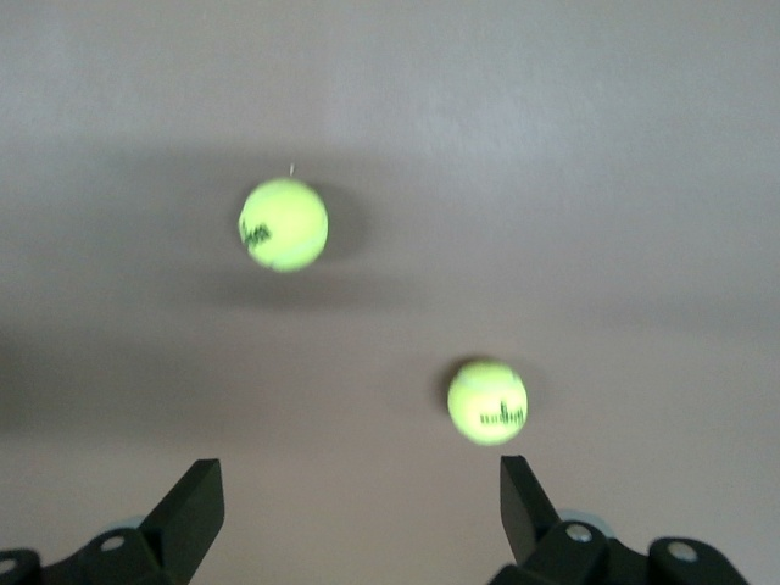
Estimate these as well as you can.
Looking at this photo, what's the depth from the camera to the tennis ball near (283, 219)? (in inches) 13.3 in
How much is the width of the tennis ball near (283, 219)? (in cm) 6.5 cm
